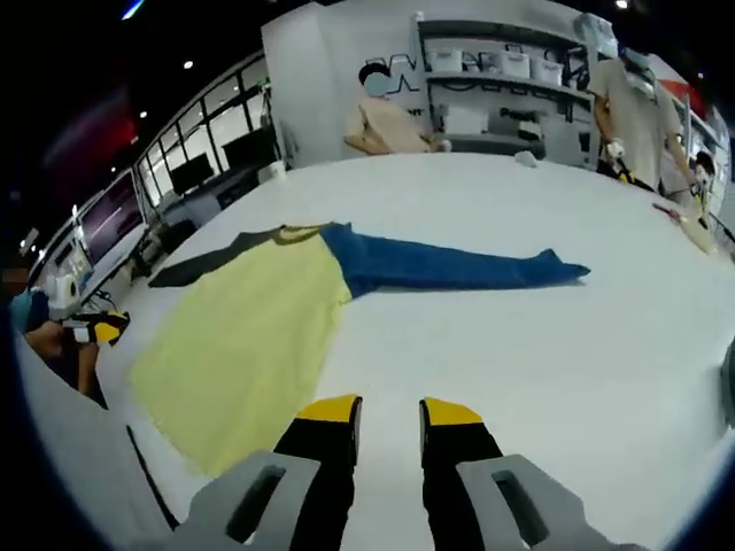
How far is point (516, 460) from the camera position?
51 millimetres

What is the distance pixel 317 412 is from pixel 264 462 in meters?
0.035

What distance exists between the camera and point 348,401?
0.097m

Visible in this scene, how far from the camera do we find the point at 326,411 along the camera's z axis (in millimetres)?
88

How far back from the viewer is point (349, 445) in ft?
0.224

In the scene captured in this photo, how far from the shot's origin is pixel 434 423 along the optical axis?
0.267 ft

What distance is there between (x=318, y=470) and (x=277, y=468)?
0.013m

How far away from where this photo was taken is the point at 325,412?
87 millimetres

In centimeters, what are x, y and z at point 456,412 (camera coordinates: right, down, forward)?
(3.2, 5.1, 8.7)

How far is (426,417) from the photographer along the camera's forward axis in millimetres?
85

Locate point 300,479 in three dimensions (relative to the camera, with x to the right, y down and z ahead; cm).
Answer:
(-2.2, 5.3, 4.9)

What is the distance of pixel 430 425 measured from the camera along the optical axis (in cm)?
8.0

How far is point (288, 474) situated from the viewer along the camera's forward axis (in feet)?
0.165

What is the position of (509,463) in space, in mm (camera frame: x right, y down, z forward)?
(39, 52, 51)
